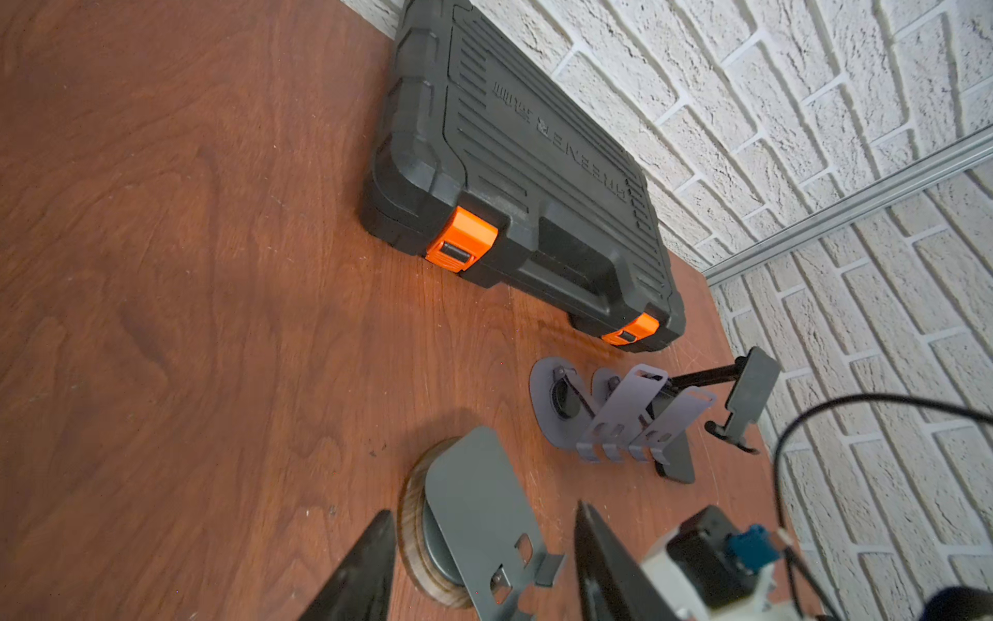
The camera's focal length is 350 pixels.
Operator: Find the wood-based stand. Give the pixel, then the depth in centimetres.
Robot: (468,511), 20.9 centimeters
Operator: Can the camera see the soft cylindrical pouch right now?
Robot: no
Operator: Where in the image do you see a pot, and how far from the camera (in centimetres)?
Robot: This image doesn't seem to have a pot in it.
